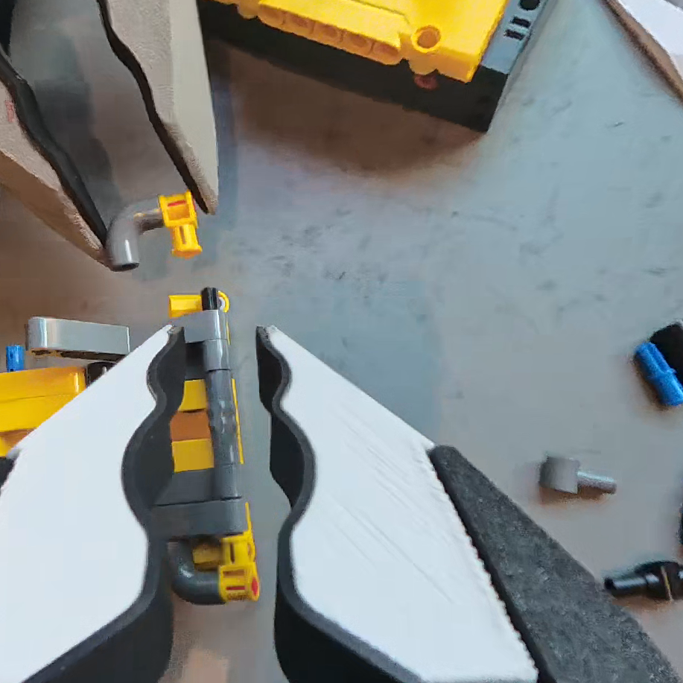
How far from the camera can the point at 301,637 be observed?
6.9 cm

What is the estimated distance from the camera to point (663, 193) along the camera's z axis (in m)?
0.180

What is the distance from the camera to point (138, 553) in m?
0.071

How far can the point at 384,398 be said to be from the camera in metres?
0.166

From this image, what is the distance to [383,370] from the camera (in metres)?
0.168
